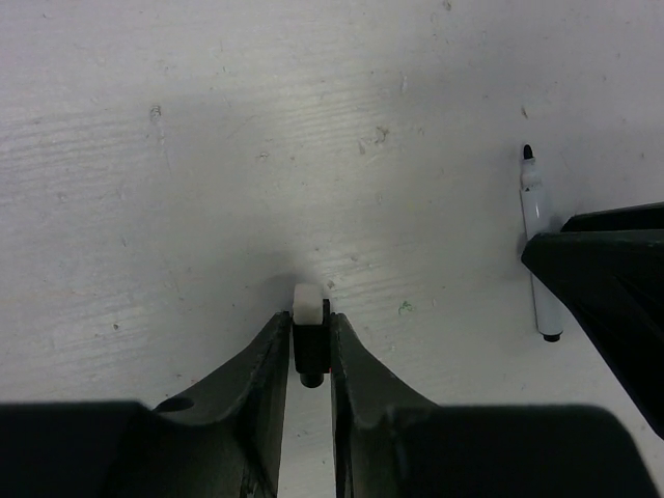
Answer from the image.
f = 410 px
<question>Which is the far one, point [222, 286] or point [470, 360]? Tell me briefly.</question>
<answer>Point [470, 360].</answer>
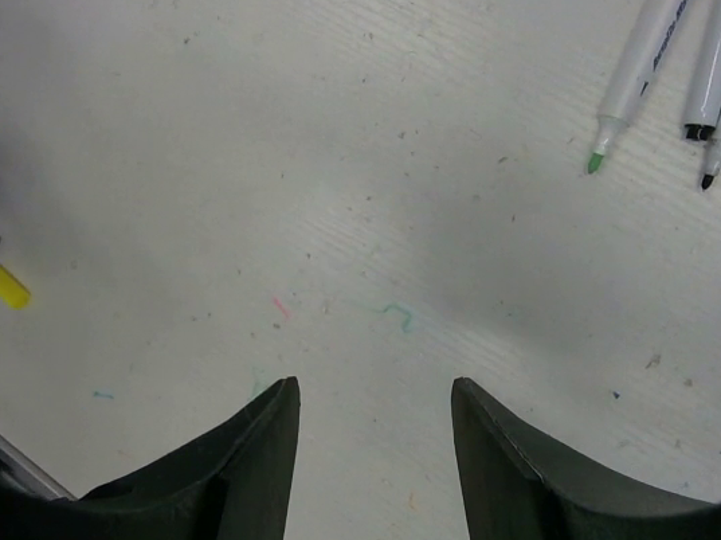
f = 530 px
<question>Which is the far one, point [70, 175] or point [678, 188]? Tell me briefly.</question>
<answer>Point [70, 175].</answer>
